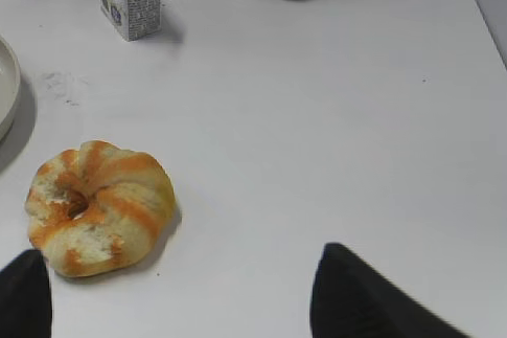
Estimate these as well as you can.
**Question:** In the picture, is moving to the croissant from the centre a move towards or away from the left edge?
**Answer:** Towards

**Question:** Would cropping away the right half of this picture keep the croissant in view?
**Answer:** Yes

